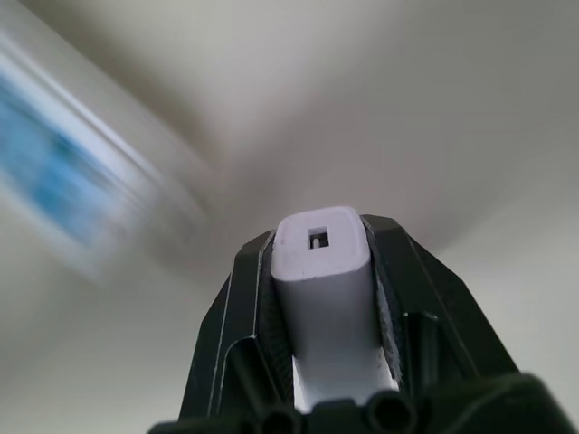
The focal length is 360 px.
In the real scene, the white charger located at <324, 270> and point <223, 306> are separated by 0.8 inches, point to point.
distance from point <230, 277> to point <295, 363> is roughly 1.1 inches
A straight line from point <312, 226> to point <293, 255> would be 0.4 inches long.
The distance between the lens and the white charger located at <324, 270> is 2.9 inches.
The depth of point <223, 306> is 2.6 inches.
